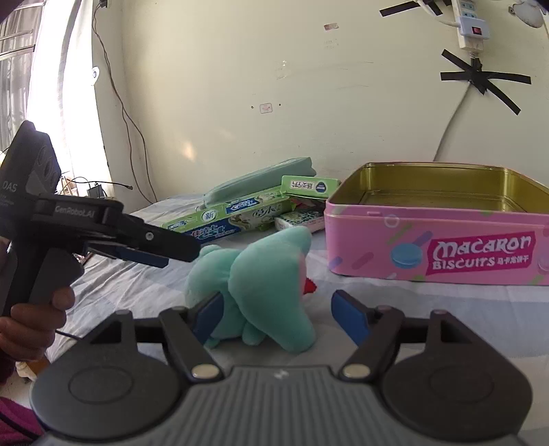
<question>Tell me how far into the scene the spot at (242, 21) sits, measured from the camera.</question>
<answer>Approx. 18.0 inches.</answer>
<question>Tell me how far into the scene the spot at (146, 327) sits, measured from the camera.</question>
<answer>Approx. 3.1 inches.</answer>
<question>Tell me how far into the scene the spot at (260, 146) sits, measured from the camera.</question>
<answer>Approx. 23.4 inches.</answer>
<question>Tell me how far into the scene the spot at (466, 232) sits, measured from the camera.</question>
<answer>Approx. 6.6 inches.</answer>
